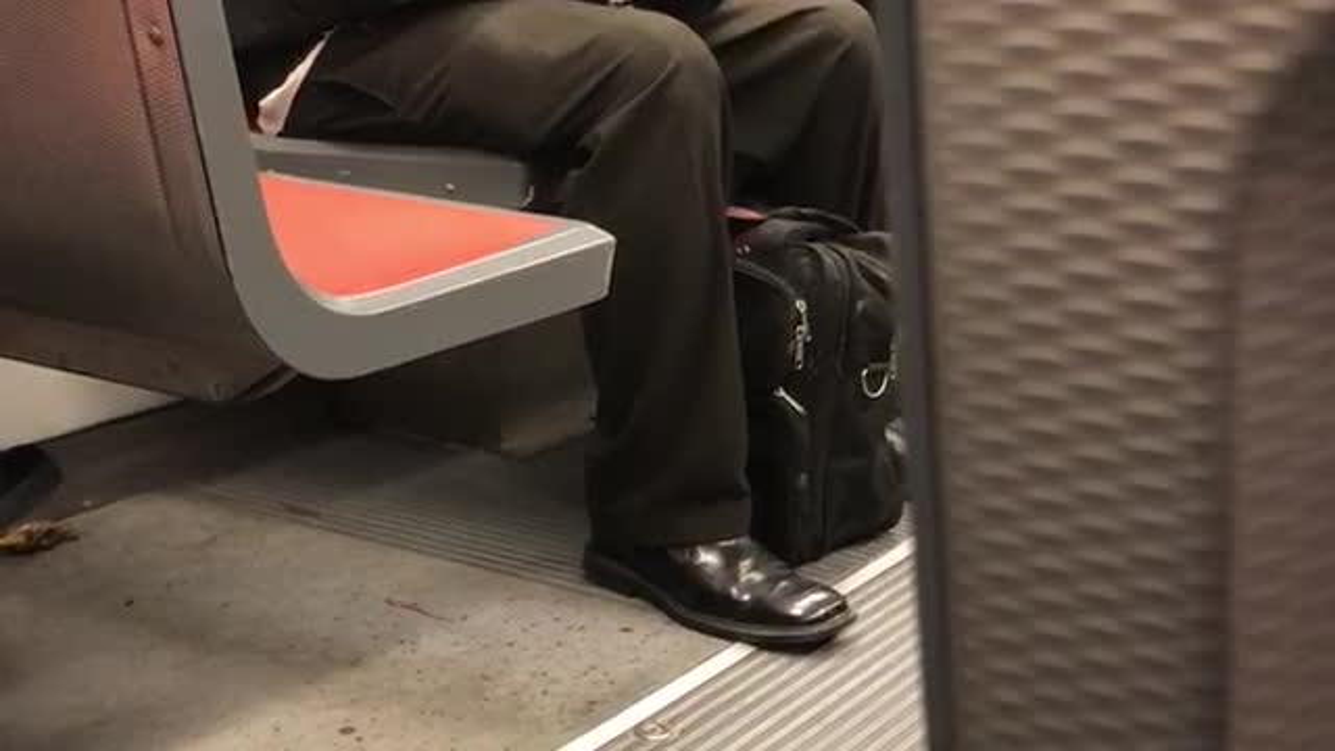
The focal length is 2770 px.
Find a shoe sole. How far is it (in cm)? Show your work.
Position in the image: (706, 620)
Endpoints: (585, 574), (831, 639)
Apparent size = √((831 − 585)² + (639 − 574)²) = 254 px
Actual size ≈ 28.4 cm
Distance from the camera = focal length × actual size / apparent size = 2770 × 28.4 / 254 = 309.7 cm
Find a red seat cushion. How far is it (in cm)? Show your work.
Position in the image: (382, 234)
Endpoints: (274, 230), (551, 230)
Apparent size = 551 − 274 = 277 px
Actual size ≈ 26.8 cm
Distance from the camera = focal length × actual size / apparent size = 2770 × 26.8 / 277 = 268.0 cm
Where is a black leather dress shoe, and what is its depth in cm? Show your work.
Position in the image: (724, 591)
Endpoints: (585, 558), (852, 620)
Apparent size = √((852 − 585)² + (620 − 558)²) = 274 px
Actual size ≈ 30.3 cm
Distance from the camera = focal length × actual size / apparent size = 2770 × 30.3 / 274 = 306.3 cm
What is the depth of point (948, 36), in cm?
157.1
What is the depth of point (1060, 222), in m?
1.566
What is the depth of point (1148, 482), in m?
1.572
